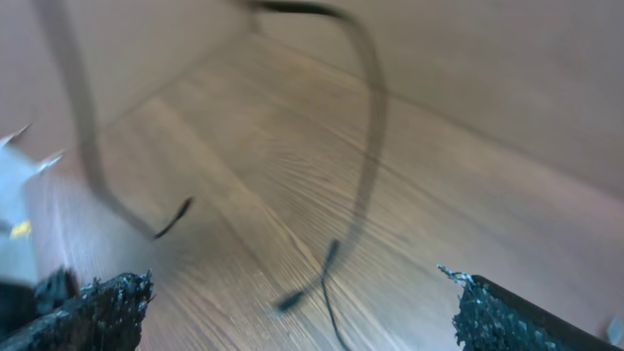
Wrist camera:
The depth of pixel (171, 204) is 67 centimeters.
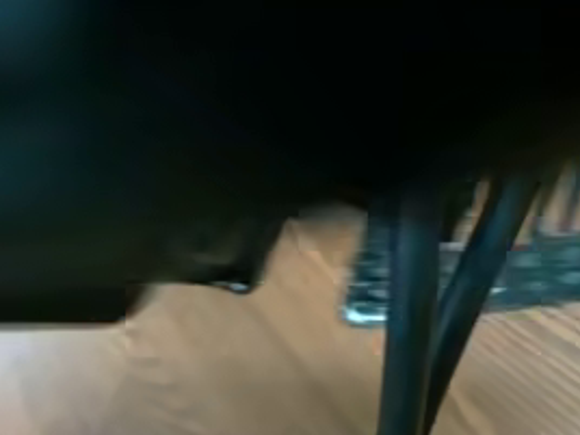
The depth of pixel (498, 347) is 49 centimeters.
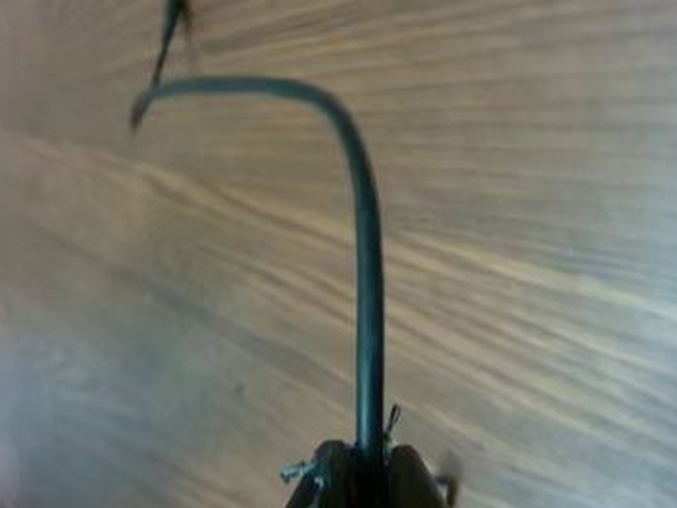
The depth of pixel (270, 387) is 33 centimeters.
